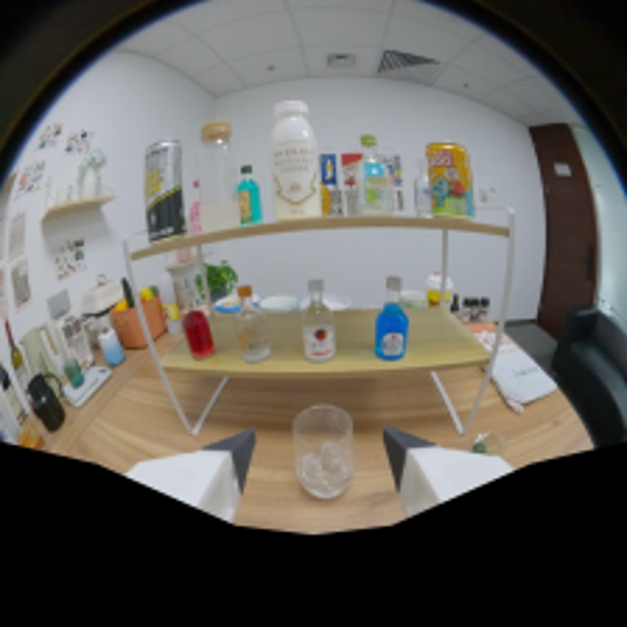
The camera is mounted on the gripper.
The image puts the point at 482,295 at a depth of 203.7 centimeters.
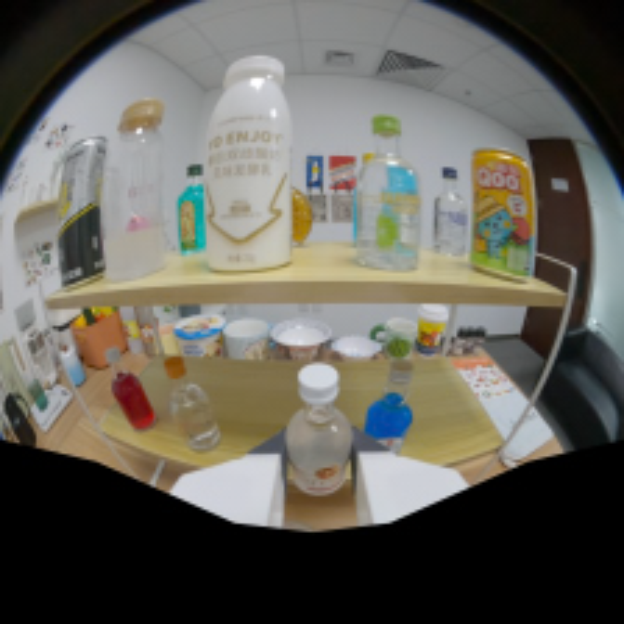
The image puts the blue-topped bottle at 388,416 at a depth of 17.0 centimeters.
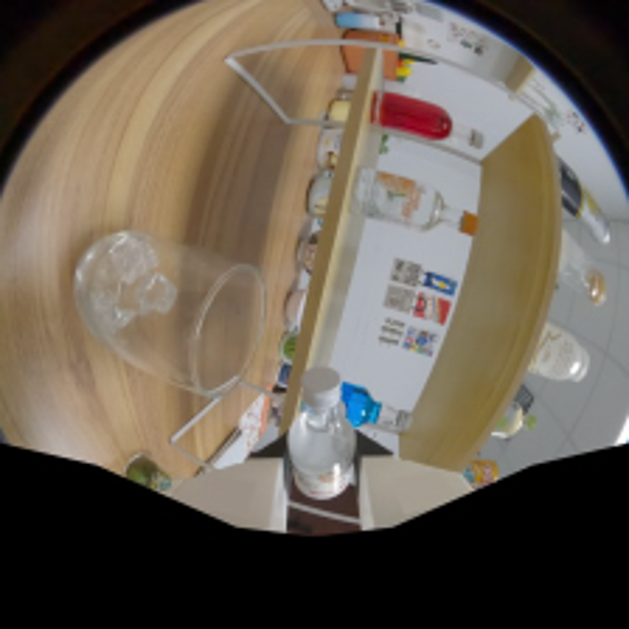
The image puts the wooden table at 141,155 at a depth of 12.1 centimeters.
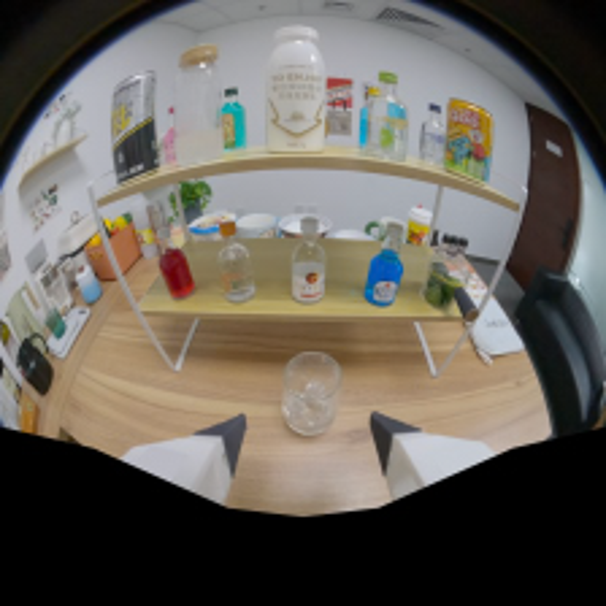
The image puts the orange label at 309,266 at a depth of 24.6 centimeters.
